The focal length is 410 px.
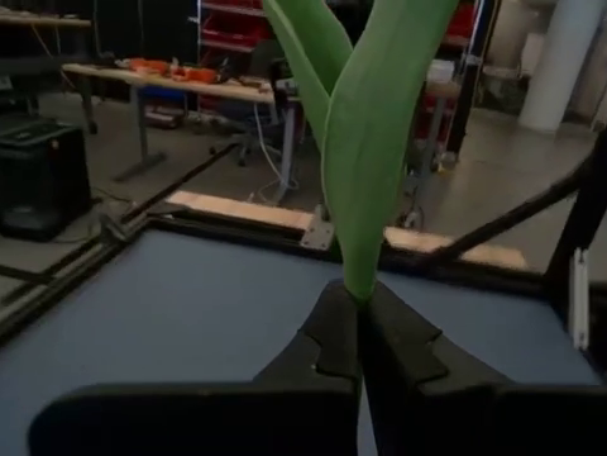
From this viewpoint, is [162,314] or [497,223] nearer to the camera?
[162,314]

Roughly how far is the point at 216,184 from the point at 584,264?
2.919 m

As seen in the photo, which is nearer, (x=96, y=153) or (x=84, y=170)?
(x=84, y=170)

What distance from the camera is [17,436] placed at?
1.297ft

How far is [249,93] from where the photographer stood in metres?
2.823

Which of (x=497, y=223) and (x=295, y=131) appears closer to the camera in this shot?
(x=497, y=223)

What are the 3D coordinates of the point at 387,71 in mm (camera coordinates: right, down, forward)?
(17, -32, 84)

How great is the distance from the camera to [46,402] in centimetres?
42.9

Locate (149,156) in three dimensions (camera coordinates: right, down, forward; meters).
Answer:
(-1.363, -0.635, 3.719)

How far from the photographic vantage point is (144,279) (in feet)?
2.088

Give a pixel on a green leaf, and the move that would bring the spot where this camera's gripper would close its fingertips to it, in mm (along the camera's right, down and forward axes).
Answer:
[369, 139], offset (-2, -39, -20)

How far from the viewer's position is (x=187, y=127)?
4772 millimetres

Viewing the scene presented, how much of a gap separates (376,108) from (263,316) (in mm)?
523

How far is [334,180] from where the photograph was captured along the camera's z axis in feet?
0.313

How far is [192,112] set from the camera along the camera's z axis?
488.7cm

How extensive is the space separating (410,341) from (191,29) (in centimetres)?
491.6

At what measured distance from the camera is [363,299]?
0.092 metres

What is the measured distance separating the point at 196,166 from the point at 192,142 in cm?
72.2
